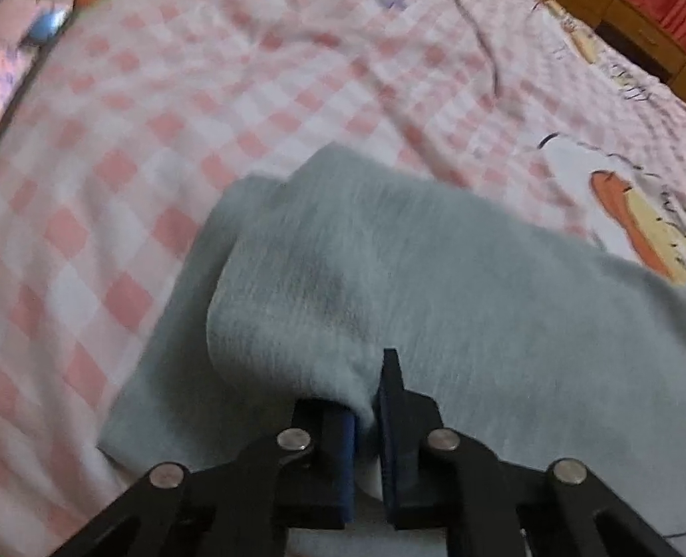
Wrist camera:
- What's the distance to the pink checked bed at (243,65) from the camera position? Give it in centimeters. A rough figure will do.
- 24 cm
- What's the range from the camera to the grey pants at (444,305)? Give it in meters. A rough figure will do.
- 0.16 m
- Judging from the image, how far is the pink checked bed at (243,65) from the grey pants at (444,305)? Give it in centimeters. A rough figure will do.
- 21 cm
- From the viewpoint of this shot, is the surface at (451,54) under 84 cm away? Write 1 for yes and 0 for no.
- 1
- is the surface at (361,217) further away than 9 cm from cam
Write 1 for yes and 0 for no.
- 1
